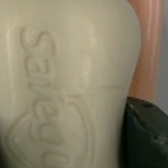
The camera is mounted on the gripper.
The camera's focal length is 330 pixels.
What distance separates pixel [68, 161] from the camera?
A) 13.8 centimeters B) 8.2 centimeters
B
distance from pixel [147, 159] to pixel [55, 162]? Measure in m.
0.022 meters.
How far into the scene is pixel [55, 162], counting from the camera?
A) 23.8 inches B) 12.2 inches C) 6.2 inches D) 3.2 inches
D
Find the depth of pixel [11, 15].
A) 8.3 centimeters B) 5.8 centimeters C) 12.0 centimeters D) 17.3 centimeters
A
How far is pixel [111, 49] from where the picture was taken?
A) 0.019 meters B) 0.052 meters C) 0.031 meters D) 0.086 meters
D
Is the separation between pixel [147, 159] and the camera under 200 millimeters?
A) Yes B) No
A
